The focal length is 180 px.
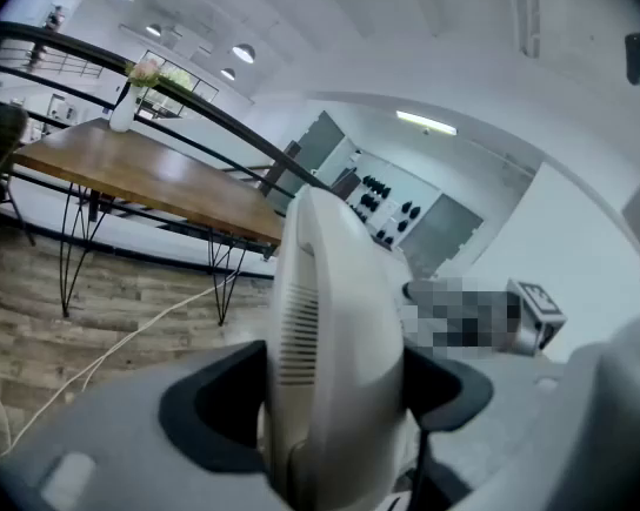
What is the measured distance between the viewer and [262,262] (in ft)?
7.967

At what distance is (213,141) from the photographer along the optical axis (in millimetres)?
2313

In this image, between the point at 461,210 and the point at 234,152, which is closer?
the point at 234,152

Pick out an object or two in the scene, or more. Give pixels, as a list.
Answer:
- handset [331,365]
- table [144,172]

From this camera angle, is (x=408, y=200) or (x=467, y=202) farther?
(x=408, y=200)

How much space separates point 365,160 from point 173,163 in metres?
5.544

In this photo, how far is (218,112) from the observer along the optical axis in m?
1.011

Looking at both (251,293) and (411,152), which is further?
(411,152)

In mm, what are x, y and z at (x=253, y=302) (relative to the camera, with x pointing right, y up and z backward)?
(-745, -527, -1896)

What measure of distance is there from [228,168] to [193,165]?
2.011 metres

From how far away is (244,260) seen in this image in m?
2.199

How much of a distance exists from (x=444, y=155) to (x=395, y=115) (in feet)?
5.436

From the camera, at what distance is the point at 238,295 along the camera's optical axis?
1.838 metres

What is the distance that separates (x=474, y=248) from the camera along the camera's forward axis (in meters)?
3.185

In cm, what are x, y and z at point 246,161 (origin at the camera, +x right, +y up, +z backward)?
(-133.6, 169.5, -286.5)

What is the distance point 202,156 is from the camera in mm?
2368

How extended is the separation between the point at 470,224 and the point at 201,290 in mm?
5072

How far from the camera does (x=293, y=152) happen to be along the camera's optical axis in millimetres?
3067
